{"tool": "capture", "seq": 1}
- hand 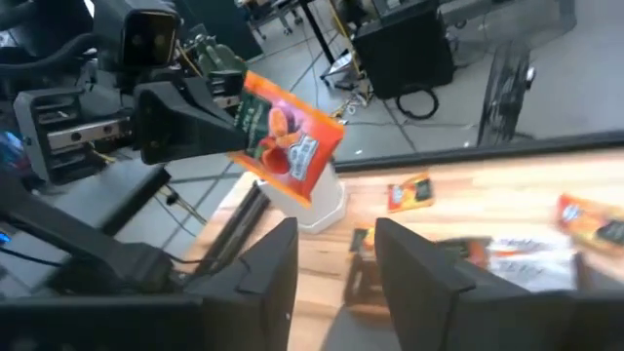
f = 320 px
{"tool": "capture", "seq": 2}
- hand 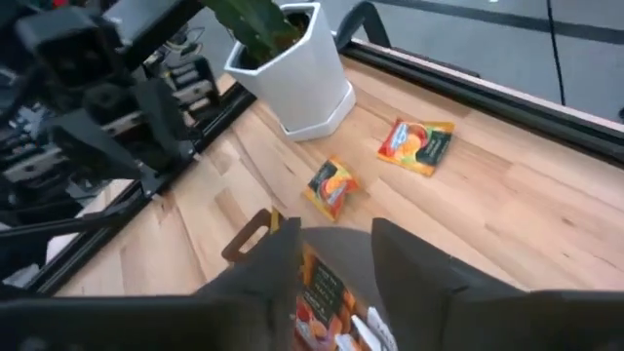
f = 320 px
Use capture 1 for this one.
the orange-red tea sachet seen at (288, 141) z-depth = 8 inches.
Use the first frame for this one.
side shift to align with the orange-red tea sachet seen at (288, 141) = 1 inch to the left.
